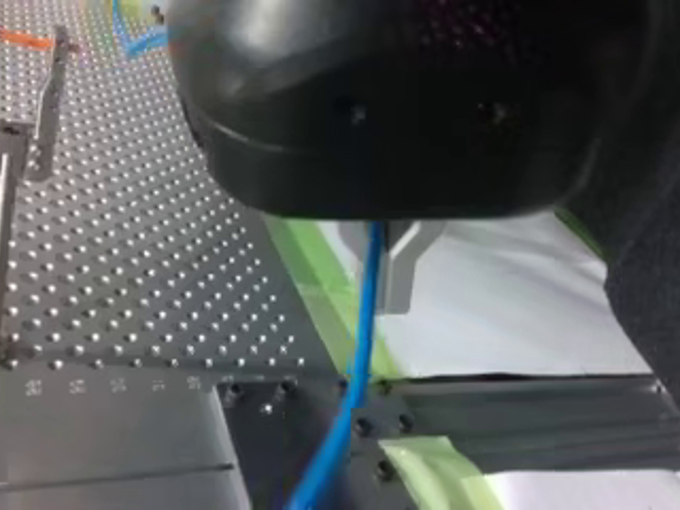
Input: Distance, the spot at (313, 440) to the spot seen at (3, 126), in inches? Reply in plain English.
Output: Somewhere around 8.4 in.
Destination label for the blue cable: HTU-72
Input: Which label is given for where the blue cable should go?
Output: HTU-72
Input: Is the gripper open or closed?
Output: Can't tell from this view
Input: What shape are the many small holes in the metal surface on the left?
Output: Round
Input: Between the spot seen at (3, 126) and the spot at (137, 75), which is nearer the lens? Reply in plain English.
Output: That's the spot seen at (3, 126).
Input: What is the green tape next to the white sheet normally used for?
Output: It is normally used to stick things down or mask off an area.
